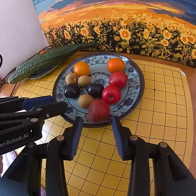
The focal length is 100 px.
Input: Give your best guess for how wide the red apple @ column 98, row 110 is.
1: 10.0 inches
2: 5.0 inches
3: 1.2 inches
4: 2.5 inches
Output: 3
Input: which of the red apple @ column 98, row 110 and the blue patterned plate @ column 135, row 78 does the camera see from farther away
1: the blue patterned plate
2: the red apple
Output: 1
